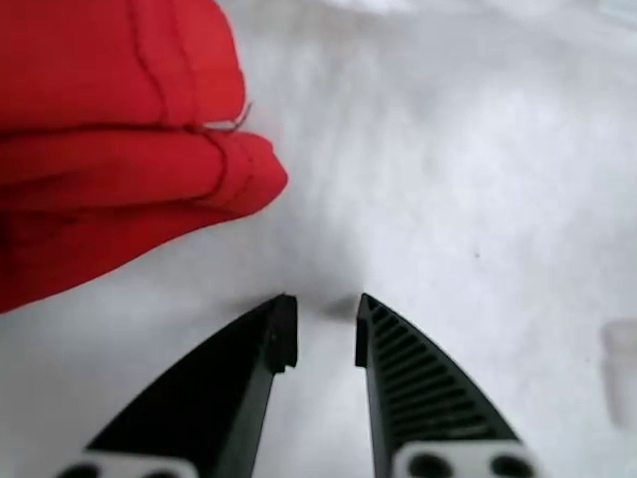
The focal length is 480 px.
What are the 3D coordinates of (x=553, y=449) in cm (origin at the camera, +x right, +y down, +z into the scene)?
(6.7, 6.0, 13.8)

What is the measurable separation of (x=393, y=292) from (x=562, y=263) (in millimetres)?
42

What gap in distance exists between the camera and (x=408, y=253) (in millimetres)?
122

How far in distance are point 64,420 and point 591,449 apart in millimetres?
154

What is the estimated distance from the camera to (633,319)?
125mm

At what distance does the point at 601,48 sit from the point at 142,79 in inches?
3.75

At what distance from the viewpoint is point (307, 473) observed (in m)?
0.145

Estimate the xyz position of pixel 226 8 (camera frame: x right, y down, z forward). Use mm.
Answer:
(-20, -51, 107)

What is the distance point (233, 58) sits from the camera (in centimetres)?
8.9

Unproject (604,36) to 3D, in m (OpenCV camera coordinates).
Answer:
(0.062, -0.044, 0.105)

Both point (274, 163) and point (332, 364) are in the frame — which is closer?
point (274, 163)

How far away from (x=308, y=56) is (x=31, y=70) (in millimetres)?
60

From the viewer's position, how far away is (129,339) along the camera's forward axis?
135mm

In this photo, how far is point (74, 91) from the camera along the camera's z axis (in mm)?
69

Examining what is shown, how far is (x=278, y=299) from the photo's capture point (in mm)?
123

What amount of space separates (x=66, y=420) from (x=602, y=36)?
173 millimetres

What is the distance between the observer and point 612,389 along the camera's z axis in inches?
5.17

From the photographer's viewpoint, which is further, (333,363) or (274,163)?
(333,363)

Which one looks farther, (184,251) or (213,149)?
(184,251)

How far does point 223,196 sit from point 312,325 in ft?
0.165

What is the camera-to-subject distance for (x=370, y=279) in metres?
0.125
